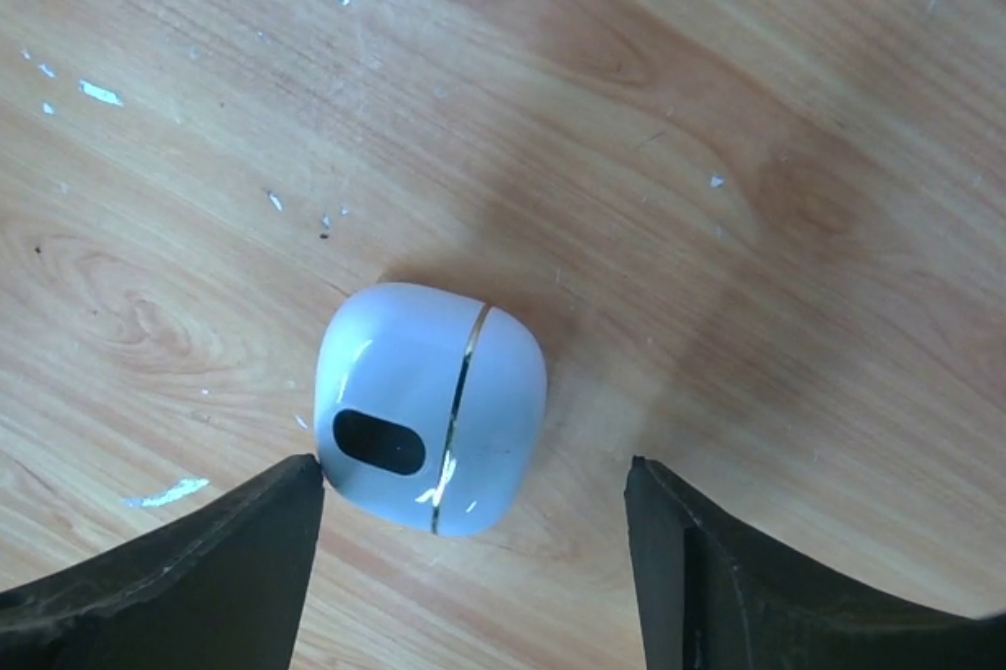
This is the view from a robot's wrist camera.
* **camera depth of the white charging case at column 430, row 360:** 124 mm
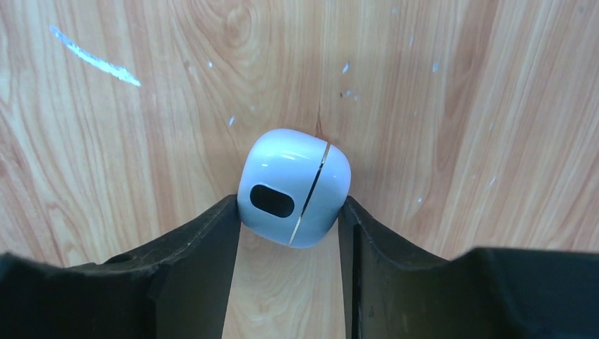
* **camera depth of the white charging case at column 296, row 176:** 122 mm
